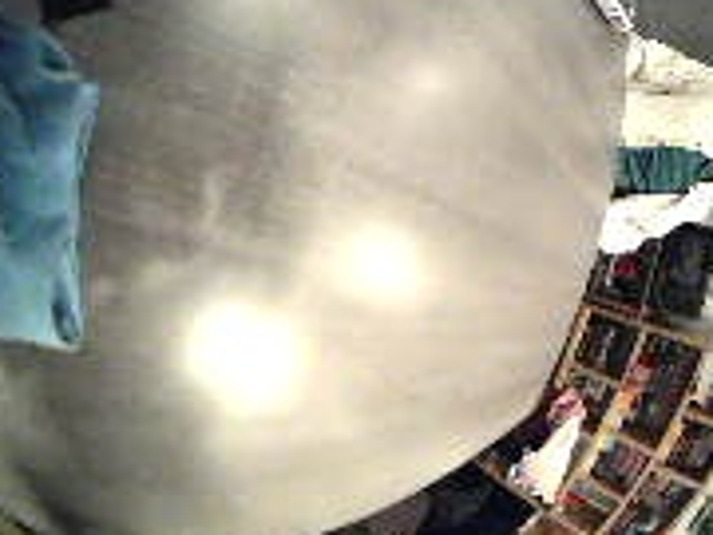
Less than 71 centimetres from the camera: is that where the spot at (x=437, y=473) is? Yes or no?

yes

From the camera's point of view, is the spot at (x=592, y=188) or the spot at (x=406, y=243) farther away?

the spot at (x=592, y=188)

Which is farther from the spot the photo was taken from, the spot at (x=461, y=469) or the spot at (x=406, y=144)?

the spot at (x=461, y=469)

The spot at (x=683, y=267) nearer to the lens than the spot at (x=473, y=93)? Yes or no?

no

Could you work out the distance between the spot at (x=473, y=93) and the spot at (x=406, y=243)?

about 13.0 centimetres

